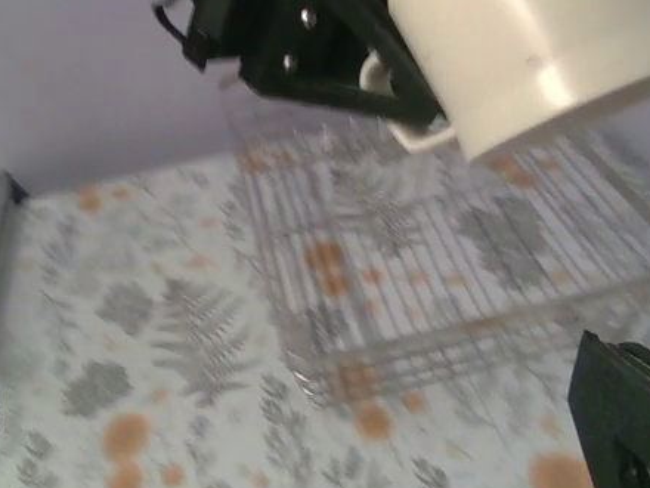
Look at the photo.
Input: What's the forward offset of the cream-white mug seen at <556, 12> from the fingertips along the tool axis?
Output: 10.3 centimeters.
